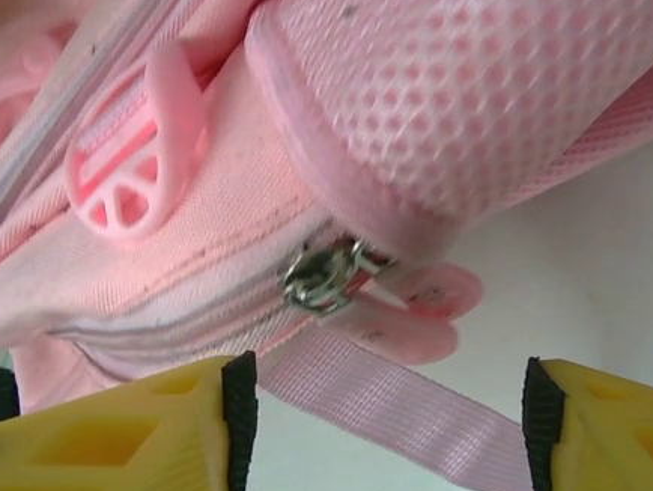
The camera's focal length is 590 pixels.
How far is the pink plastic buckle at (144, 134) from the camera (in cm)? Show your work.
Physical span ≈ 3.8 cm
Edges: (94, 229), (186, 56)
Span in the image = sqrt((186 - 94)^2 + (229 - 56)^2) = 196 px
Depth = focal length * physical span / span in the image = 590 * 3.8 / 196 = 11.4 cm
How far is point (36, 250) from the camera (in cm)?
13.6
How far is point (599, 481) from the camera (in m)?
0.06
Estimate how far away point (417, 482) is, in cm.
26.8
